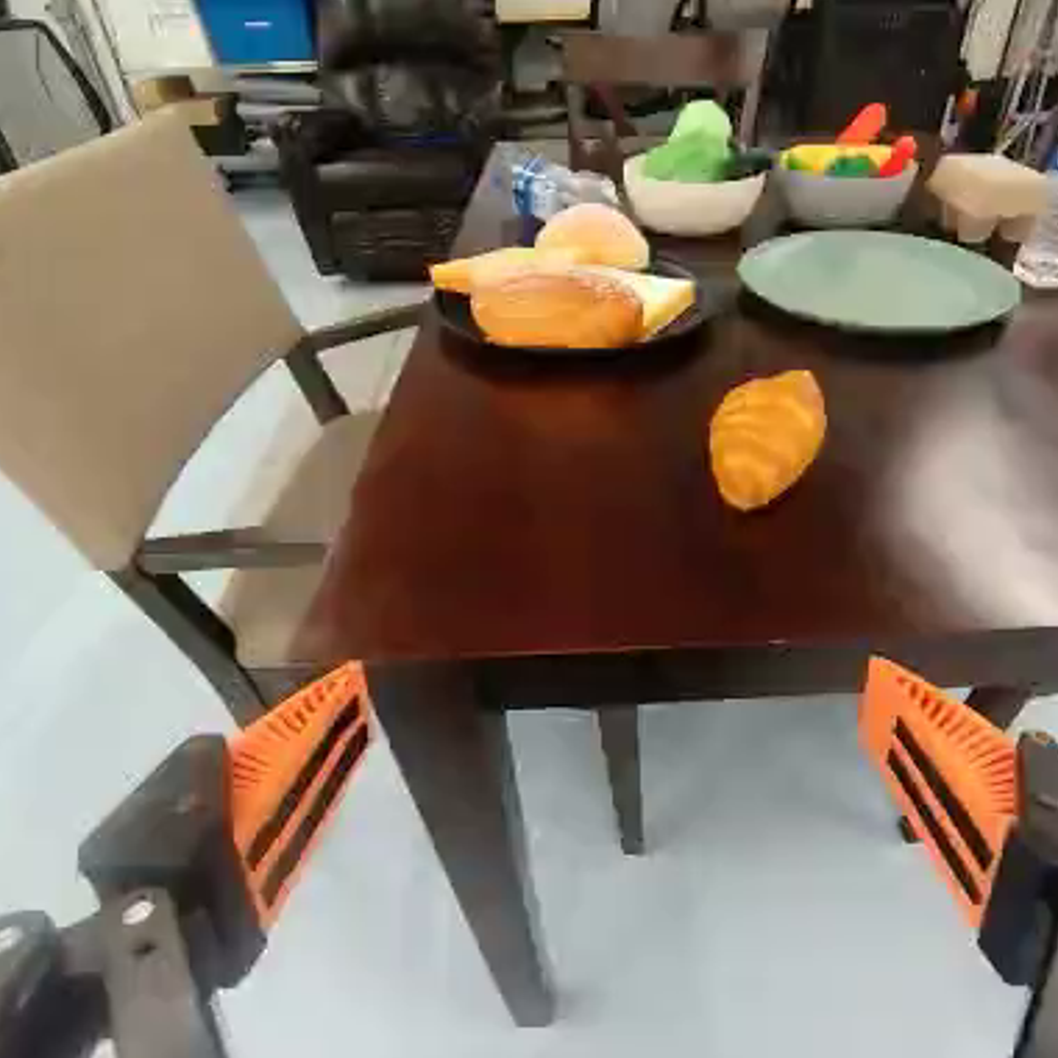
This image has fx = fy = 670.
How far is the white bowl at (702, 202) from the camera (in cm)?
75.0
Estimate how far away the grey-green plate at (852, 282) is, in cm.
61.8
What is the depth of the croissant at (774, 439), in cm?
41.2
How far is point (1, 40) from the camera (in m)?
1.80
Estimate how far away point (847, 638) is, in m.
0.31
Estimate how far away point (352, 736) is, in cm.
17.1
